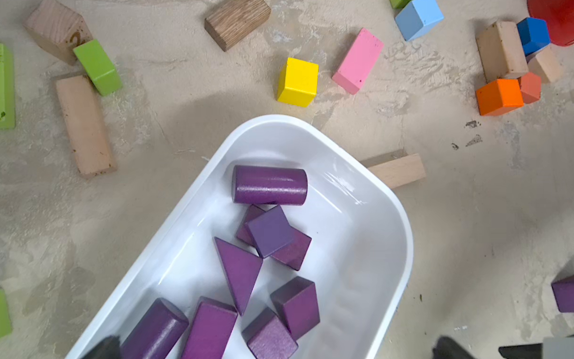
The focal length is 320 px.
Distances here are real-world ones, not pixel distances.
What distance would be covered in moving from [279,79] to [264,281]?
6.74 inches

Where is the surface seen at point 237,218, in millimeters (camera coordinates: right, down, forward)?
(-43, 30, 271)

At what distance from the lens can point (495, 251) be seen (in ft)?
1.102

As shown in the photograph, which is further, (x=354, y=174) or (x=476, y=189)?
(x=476, y=189)

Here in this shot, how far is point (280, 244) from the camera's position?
24.7cm

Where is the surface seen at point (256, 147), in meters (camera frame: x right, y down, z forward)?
(-0.025, -0.025, 0.254)

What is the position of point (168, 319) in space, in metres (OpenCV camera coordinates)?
(-0.081, 0.089, 0.216)

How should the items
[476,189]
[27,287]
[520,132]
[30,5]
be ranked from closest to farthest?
[27,287] < [30,5] < [476,189] < [520,132]

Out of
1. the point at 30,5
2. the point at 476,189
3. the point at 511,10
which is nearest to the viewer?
the point at 30,5

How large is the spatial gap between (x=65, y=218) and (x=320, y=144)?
199 millimetres

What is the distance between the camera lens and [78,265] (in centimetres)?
23.4

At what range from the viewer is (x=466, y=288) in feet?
1.050

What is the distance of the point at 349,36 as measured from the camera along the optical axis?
0.333m

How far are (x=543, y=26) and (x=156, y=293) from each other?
486mm

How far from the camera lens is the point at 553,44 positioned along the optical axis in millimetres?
415

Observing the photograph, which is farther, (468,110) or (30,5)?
(468,110)

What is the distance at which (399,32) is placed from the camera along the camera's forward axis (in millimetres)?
351

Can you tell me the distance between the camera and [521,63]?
35.2 centimetres

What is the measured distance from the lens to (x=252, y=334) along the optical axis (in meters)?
0.234

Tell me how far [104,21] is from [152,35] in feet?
0.132

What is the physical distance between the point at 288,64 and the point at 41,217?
0.224m

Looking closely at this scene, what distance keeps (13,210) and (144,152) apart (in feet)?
0.322
